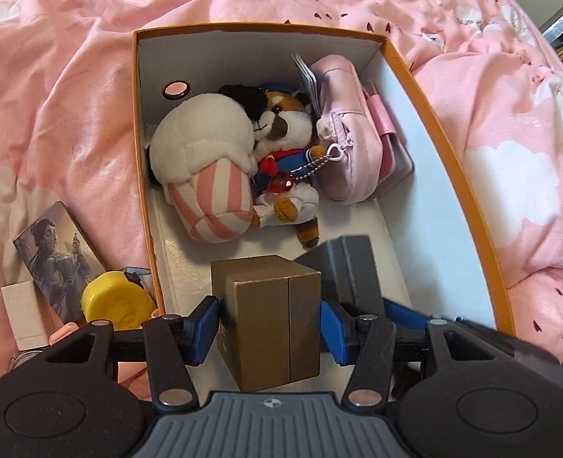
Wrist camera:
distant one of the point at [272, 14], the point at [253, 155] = point at [272, 14]
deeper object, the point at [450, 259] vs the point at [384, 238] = point at [384, 238]
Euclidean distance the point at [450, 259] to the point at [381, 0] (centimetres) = 42.1
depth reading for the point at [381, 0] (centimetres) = 40.0
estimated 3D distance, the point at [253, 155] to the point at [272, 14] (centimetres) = 18.5
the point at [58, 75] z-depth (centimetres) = 21.9
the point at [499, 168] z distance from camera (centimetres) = 27.4
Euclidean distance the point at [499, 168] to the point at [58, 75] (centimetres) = 44.2
